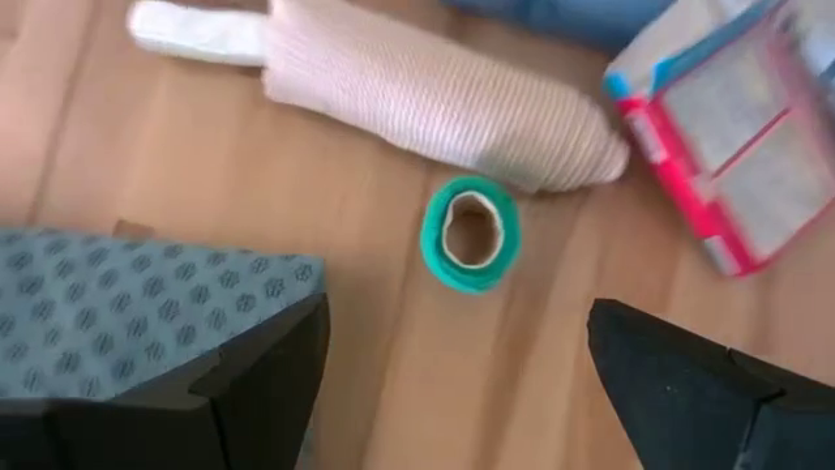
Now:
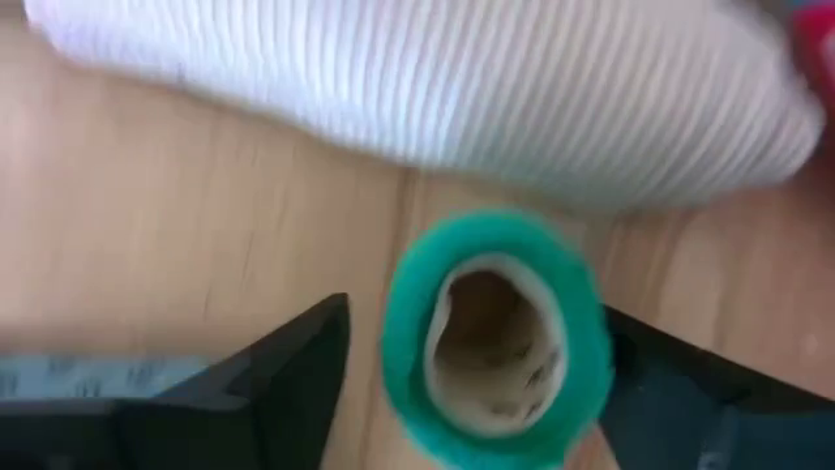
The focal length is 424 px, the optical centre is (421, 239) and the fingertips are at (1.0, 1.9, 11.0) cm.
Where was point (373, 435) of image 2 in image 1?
[406, 293]
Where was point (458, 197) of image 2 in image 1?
[458, 174]
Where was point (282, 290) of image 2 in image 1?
[357, 228]
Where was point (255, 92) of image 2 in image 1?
[362, 118]
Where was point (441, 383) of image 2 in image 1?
[449, 246]
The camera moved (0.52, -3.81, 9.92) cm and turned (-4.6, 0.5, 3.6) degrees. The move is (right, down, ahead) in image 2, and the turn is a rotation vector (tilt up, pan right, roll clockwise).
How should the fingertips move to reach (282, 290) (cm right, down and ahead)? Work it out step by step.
Same point in image 1: (357, 228)
Lens distortion: small
Corrected for the turn = (357, 228) rotated by (4.6, -0.5, -3.6) degrees = (351, 198)
Shift in y = 198 - 290 = -92 px
Pixels from centre = 198 - 239 = -41 px
Depth = (focal length × move down - pixels from centre × move ahead) / shift = (424 × (-3.81) - (-41) × 9.92) / (-92) = (-1615.44 - (-406.72)) / (-92) = -1208.72 / (-92) = 13.1 cm
Right of the camera = (x - centre x) × depth / focal length = (282 - 421) × 13.1 / 424 = -4.3 cm
Down from the camera = (y - centre y) × depth / focal length = (290 - 239) × 13.1 / 424 = 1.6 cm
Offset = (right, down, depth) - fingertips = (-4.3, 1.6, 13.1) - (1.0, 1.9, 11.0) = (-5.3, -0.3, 2.1) cm
Between the fingers? no
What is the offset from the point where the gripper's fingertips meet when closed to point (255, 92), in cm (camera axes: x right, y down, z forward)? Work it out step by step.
Same point in image 1: (362, 118)
Lens distortion: small
Corrected for the turn = (362, 118) rotated by (4.6, -0.5, -3.6) degrees = (348, 84)
Shift in x = 348 - 255 = 93 px
Pixels from centre = 348 - 421 = -73 px
Depth = (focal length × move right - pixels from centre × move ahead) / shift = (424 × 0.52 - (-73) × 9.92) / 93 = (220.48 - (-724.16)) / 93 = 944.64 / 93 = 10.2 cm
Right of the camera = (x - centre x) × depth / focal length = (255 - 421) × 10.2 / 424 = -4.0 cm
Down from the camera = (y - centre y) × depth / focal length = (92 - 239) × 10.2 / 424 = -3.5 cm
Offset = (right, down, depth) - fingertips = (-4.0, -3.5, 10.2) - (1.0, 1.9, 11.0) = (-5.0, -5.4, -0.8) cm
Between the fingers? no
